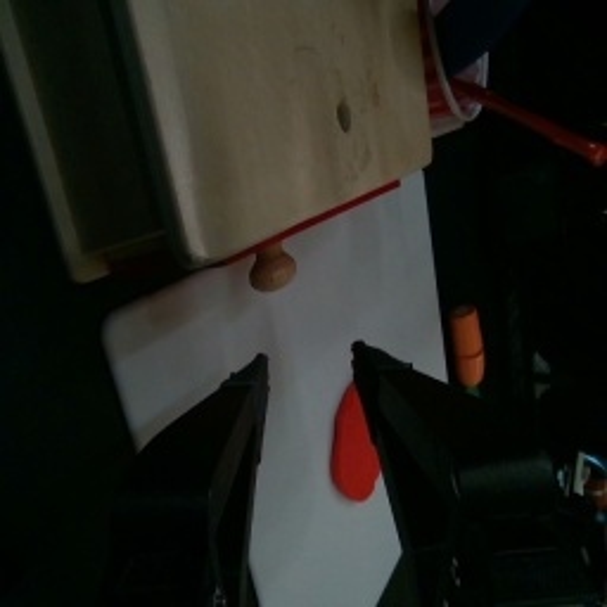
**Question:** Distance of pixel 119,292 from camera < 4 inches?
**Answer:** No

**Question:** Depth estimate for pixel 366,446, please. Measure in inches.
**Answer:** 11.3 inches

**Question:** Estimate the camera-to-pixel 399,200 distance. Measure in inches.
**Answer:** 13.5 inches

